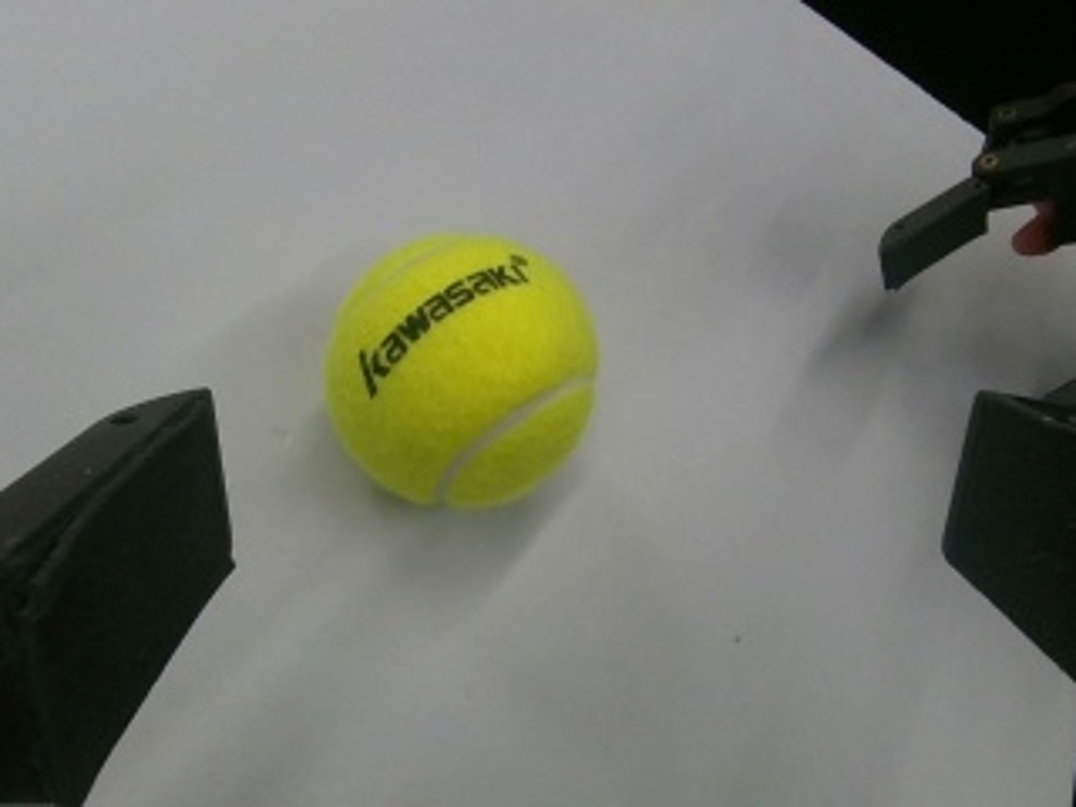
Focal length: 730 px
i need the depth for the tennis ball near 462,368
around 0.148 m
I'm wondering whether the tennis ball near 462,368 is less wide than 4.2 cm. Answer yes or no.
no
